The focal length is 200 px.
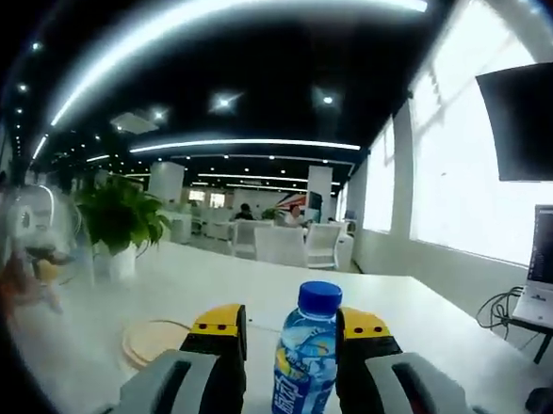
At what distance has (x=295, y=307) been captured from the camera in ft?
1.732

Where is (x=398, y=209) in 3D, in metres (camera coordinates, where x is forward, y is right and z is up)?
(2.220, 1.548, -0.021)

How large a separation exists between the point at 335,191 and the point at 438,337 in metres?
5.123

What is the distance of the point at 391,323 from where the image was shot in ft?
1.328

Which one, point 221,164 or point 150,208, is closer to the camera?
point 150,208

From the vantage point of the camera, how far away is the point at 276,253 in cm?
148.1

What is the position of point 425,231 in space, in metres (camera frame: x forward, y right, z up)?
(1.482, 1.386, -0.226)

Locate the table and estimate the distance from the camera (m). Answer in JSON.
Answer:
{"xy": [434, 328], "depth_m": 0.327}

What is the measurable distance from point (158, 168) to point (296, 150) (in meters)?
4.248

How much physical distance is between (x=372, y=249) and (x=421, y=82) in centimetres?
264.1

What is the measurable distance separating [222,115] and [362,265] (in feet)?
12.536

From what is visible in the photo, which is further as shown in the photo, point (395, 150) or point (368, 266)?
point (368, 266)

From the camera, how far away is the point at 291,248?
5.178 feet

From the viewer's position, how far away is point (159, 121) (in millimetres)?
3330

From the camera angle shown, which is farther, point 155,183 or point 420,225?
point 155,183

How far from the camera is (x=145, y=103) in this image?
267.8 cm

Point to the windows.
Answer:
(453, 178)

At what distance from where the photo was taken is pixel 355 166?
5031mm

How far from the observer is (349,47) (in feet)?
5.529
